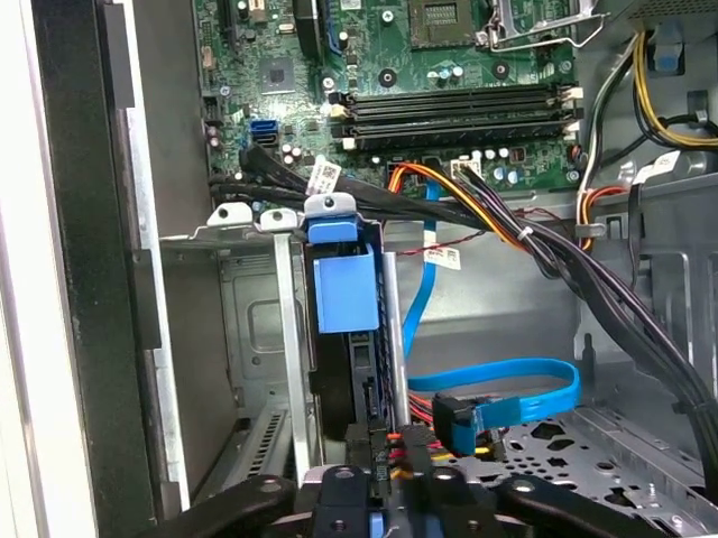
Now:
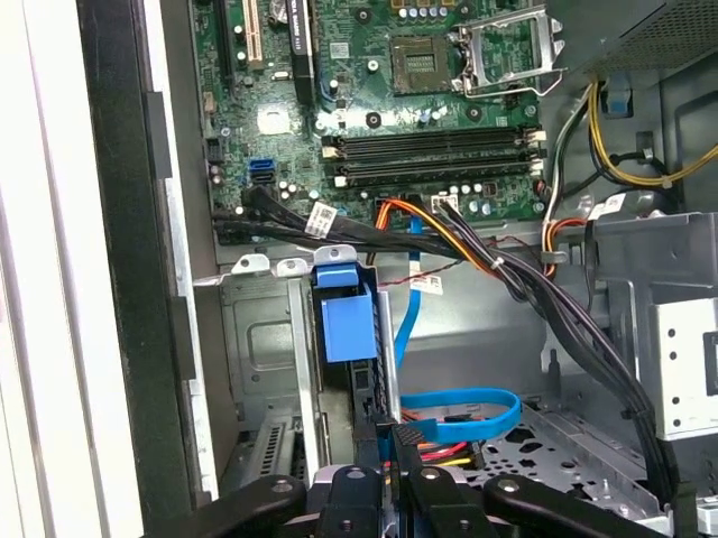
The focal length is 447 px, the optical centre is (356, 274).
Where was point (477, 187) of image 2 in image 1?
[503, 152]
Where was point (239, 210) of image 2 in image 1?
[238, 176]
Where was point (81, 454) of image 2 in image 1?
[72, 437]
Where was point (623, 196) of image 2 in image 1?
[676, 154]
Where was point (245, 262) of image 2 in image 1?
[223, 213]
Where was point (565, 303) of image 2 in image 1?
[605, 278]
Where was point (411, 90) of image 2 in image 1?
[430, 44]
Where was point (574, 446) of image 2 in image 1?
[612, 445]
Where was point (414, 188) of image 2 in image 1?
[432, 153]
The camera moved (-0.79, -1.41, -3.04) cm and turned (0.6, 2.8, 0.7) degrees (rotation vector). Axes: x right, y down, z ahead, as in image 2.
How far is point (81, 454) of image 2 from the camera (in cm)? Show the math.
In image 1: (72, 437)
Lens distortion: small
Corrected for the turn = (72, 437) rotated by (-0.6, -2.8, -0.7) degrees = (41, 452)
Disparity in x = 41 − 81 = -40 px
Pixels from centre = 41 − 356 = -315 px
Depth = (focal length × move right − pixels from centre × move ahead) / disparity = (447 × (-0.79) − (-315) × (-3.04)) / (-40) = (-353.13 − 957.6) / (-40) = -1310.73 / (-40) = 32.8 cm
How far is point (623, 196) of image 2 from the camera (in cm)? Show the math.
In image 1: (676, 154)
Lens distortion: small
Corrected for the turn = (676, 154) rotated by (-0.6, -2.8, -0.7) degrees = (642, 159)
Disparity in y = 159 − 196 = -37 px
Pixels from centre = 159 − 274 = -115 px
Depth = (focal length × move down − pixels from centre × move ahead) / disparity = (447 × (-1.41) − (-115) × (-3.04)) / (-37) = (-630.27 − 349.6) / (-37) = -979.87 / (-37) = 26.5 cm
